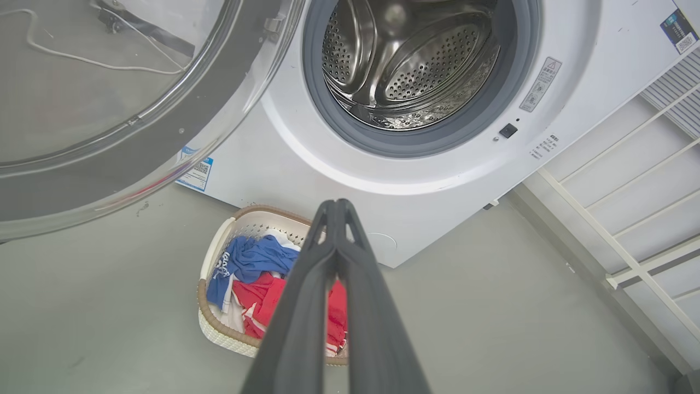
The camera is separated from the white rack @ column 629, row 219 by 152.9 cm.
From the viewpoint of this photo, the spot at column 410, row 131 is 51.2 cm away.
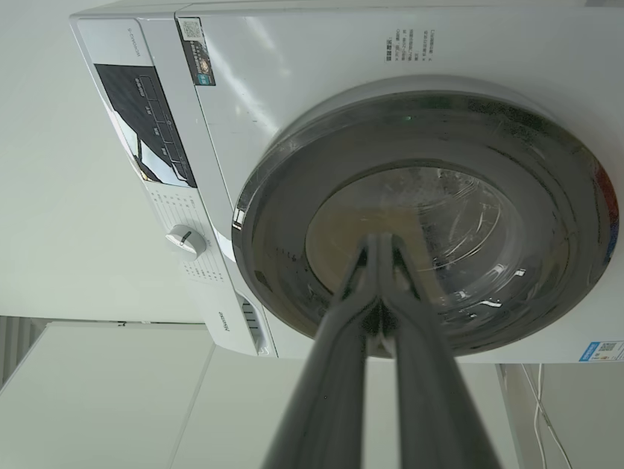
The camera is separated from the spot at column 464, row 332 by 57.7 cm.
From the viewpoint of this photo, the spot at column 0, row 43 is 102.7 cm away.
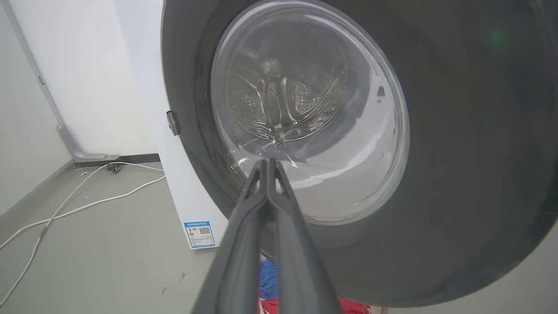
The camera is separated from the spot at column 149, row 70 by 38.8 cm.
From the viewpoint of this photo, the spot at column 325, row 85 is 46.5 cm away.
